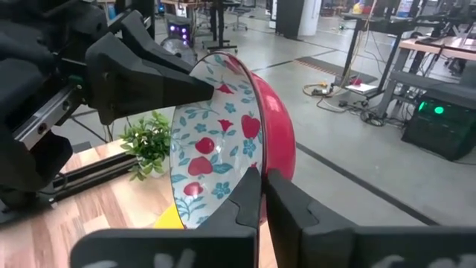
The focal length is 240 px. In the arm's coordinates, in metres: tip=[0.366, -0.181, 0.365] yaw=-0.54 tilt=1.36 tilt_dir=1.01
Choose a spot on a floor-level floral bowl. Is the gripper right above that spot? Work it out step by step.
Floor-level floral bowl: at (217, 146)
Spot straight below the gripper: (262, 176)
Offset right in the image ~ -0.025 m
Offset up in the image ~ 0.078 m
Image right, in the arm's axes = (cos(yaw), sin(yaw)) = (cos(-0.54), sin(-0.54)) = (0.858, -0.514)
Image up, in the arm's axes = (-sin(yaw), cos(yaw)) = (0.514, 0.858)
Move = offset right * image right + offset up * image up = -0.025 * (0.858, -0.514) + 0.078 * (0.514, 0.858) = (0.019, 0.080) m
New position = tip + move = (0.366, -0.181) + (0.019, 0.080) = (0.385, -0.101) m
Distance to move = sqrt(0.019**2 + 0.080**2) = 0.082 m
Lined up (within 0.02 m)? 0.082 >= 0.02, so no
